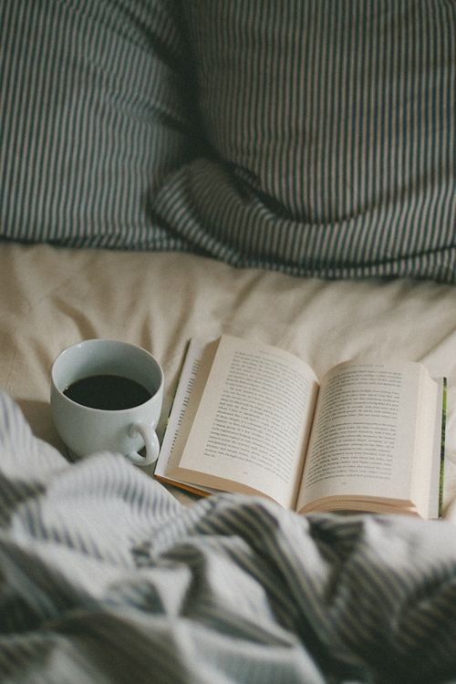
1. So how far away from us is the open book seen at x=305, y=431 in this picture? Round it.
108cm or so.
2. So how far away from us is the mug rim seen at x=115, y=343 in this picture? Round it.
104cm or so.
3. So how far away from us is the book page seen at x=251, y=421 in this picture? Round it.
106cm or so.
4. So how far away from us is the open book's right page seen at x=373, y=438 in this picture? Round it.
104cm or so.
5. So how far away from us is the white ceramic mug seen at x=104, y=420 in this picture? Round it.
98cm or so.
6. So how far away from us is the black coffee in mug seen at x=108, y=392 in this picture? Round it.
103cm or so.
